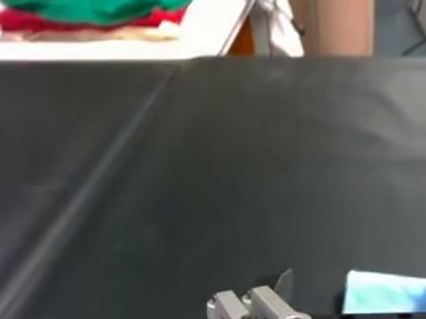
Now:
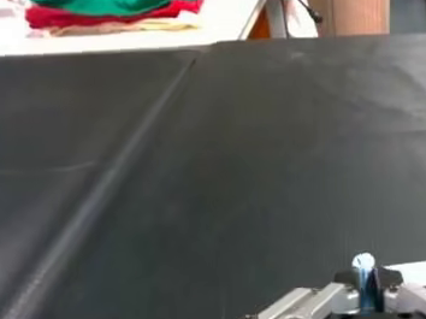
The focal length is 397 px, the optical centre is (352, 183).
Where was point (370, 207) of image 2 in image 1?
[346, 238]
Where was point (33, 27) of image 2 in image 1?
[4, 31]
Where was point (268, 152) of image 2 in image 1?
[246, 176]
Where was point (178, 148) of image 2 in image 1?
[154, 169]
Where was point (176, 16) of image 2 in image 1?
[156, 26]
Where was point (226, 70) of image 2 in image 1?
[206, 87]
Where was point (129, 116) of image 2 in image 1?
[104, 132]
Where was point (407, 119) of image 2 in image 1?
[386, 147]
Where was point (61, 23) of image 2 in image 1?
[35, 28]
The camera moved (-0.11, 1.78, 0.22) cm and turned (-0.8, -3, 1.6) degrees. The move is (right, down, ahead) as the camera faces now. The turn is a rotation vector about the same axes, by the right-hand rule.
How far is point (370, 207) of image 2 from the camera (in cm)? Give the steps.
Same point in image 1: (346, 238)
Lens distortion: small
Corrected for the turn = (346, 238) rotated by (0.8, 3, -1.6) degrees = (368, 232)
Parallax in y = 232 − 207 = 25 px
Pixels from centre = 232 − 183 = 49 px
Depth = (focal length × move down − pixels from centre × move ahead) ÷ parallax = (397 × 1.78 − 49 × 0.22) ÷ 25 = (706.66 − 10.78) ÷ 25 = 695.88 ÷ 25 = 27.8 cm
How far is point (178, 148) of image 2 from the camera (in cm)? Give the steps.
Same point in image 1: (154, 169)
Lens distortion: small
Corrected for the turn = (154, 169) rotated by (0.8, 3, -1.6) degrees = (179, 169)
Parallax in y = 169 − 148 = 21 px
Pixels from centre = 169 − 183 = -14 px
Depth = (focal length × move down − pixels from centre × move ahead) ÷ parallax = (397 × 1.78 − (-14) × 0.22) ÷ 21 = (706.66 − (-3.08)) ÷ 21 = 709.74 ÷ 21 = 33.8 cm
